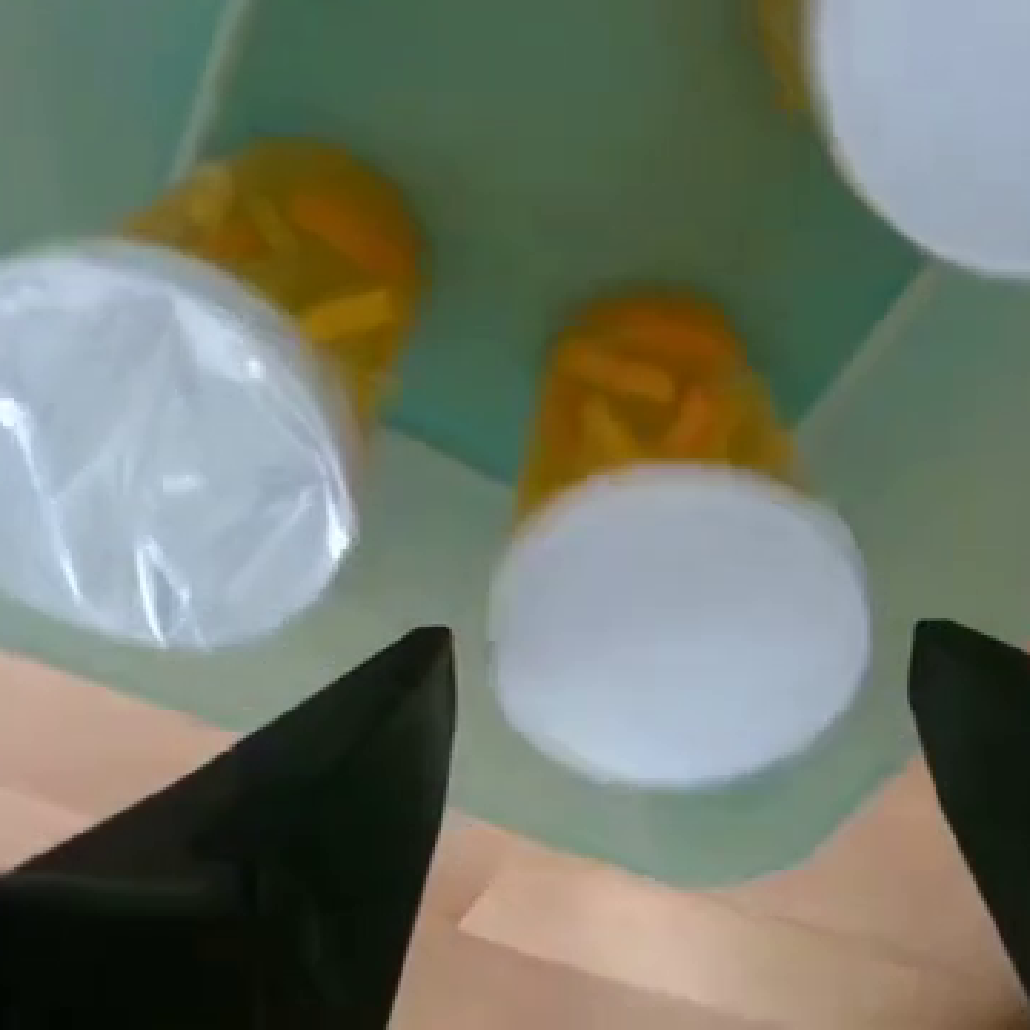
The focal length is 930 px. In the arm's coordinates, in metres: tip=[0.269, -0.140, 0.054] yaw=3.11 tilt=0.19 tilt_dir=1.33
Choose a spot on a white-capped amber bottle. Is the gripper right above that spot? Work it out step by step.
White-capped amber bottle: pixel (679, 625)
Where the gripper would land: (697, 670)
Offset right in the picture ≈ -0.002 m
Offset up in the picture ≈ 0.007 m
Picture right, in the arm's axes = (cos(yaw), sin(yaw)) = (cos(3.11), sin(3.11)) = (-1.000, 0.032)
Picture up, in the arm's axes = (-sin(yaw), cos(yaw)) = (-0.032, -1.000)
Move = offset right × picture right + offset up × picture up = -0.002 × (-1.000, 0.032) + 0.007 × (-0.032, -1.000) = (0.002, -0.007) m
New position = tip + move = (0.269, -0.140) + (0.002, -0.007) = (0.271, -0.147) m
Distance to move = √(0.002² + (-0.007)²) = 0.007 m
Lined up (within 0.02 m)? 0.007 < 0.02, so yes
